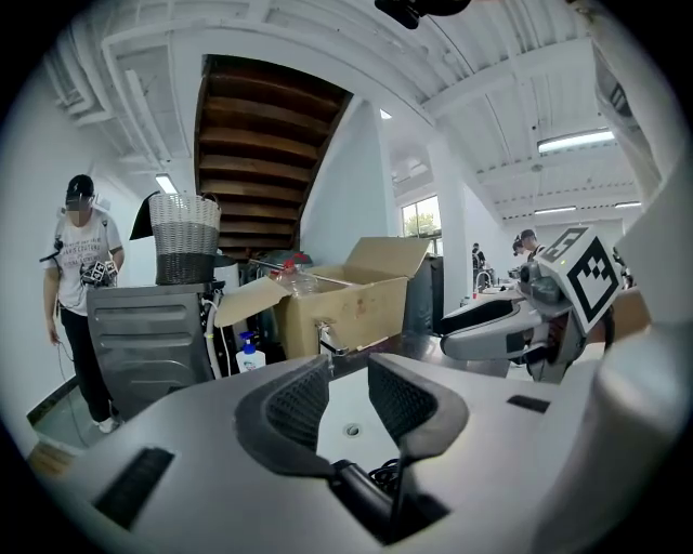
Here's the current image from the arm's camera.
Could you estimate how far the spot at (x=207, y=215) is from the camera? 0.64 m.
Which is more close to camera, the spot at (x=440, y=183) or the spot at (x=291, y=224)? I'd say the spot at (x=440, y=183).
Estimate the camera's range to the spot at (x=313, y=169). I'd estimate 1.63 m.
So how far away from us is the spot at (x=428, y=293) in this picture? It's 1.44 m away.
